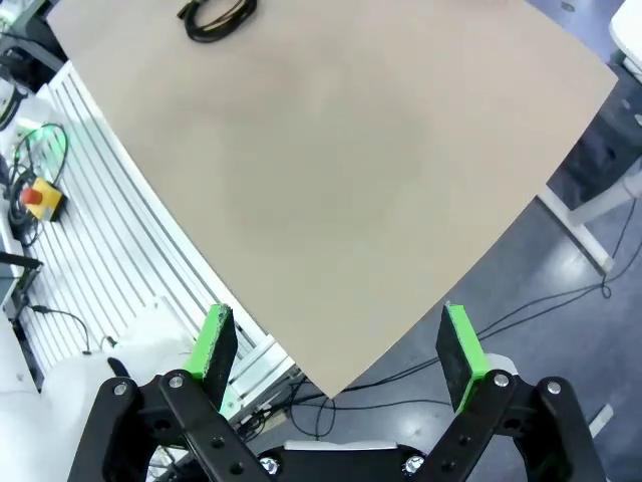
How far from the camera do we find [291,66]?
0.449 metres

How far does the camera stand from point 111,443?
0.071m

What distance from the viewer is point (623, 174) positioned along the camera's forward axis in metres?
0.883

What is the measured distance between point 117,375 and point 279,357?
0.250m

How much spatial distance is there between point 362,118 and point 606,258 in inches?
47.95

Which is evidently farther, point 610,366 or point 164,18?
point 610,366

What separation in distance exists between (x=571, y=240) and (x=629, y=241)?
0.990 ft

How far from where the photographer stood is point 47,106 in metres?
0.736

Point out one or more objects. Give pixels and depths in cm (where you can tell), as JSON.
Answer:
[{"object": "red stop button", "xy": [36, 197], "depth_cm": 61.6}, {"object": "cable", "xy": [216, 18]}]

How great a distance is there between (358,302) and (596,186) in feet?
3.964

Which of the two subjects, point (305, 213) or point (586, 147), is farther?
point (586, 147)

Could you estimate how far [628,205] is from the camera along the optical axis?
1.096 m

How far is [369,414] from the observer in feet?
3.966

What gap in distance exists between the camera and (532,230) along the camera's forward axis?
3.873 ft

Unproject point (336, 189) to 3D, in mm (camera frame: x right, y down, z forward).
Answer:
(16, -69, 411)

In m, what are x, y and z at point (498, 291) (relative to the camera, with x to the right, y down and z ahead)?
(0.622, 0.149, 1.179)

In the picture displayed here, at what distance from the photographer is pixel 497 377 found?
0.094m

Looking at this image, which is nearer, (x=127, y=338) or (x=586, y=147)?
(x=127, y=338)
